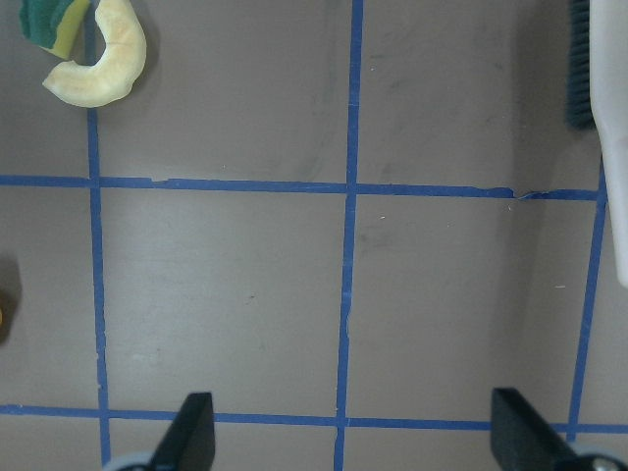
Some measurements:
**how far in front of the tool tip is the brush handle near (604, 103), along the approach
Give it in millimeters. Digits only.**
219

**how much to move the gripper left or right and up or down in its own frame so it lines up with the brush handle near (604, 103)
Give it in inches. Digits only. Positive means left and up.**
(-8.7, 5.7)

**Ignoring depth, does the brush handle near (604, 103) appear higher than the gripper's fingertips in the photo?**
yes

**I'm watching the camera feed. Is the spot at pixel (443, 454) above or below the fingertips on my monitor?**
below

